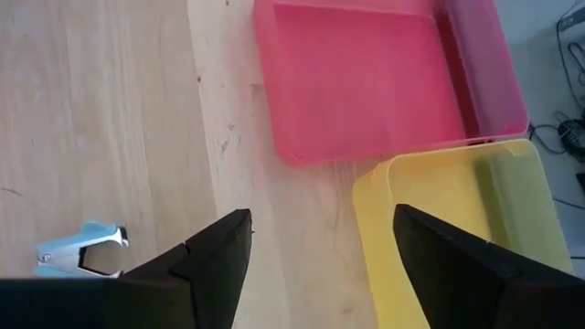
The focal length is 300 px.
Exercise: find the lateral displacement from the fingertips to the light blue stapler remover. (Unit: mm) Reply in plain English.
Maybe 163 mm to the left.
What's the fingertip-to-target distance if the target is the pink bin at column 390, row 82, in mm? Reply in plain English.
Around 267 mm, I'd say.
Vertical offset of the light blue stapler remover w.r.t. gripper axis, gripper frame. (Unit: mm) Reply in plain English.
Nudge it 64 mm down.
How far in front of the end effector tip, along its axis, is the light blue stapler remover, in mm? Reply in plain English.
63 mm in the pointing direction.
